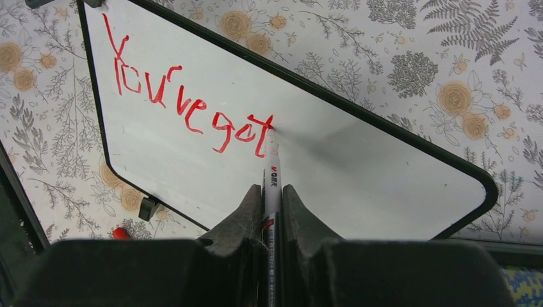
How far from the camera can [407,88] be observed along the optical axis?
0.339 meters

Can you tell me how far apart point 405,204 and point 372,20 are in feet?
0.867

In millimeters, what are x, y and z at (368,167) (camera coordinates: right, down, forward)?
(61, 7, 180)

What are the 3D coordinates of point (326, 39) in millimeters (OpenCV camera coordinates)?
(66, -148, 348)

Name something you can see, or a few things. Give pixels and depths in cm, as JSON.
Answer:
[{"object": "whiteboard", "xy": [358, 160], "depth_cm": 18.0}, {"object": "marker", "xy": [271, 173], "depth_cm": 14.5}]

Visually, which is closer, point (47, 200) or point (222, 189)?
point (222, 189)

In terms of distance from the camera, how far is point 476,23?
0.343m

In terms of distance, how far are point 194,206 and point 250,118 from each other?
0.462ft

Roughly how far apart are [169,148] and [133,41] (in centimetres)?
9.2

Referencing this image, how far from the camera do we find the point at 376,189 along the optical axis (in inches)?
7.39

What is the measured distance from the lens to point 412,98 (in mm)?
337

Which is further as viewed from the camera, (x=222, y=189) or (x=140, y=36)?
(x=222, y=189)

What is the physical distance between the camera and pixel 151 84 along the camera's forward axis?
0.685ft

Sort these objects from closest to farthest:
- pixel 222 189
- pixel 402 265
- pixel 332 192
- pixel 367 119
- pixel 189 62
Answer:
pixel 402 265 < pixel 367 119 < pixel 189 62 < pixel 332 192 < pixel 222 189

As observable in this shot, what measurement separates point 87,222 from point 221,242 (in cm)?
34.8

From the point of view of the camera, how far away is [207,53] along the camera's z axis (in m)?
0.175

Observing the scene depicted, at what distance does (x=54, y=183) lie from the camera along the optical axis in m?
0.345

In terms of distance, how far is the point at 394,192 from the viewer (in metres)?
0.183
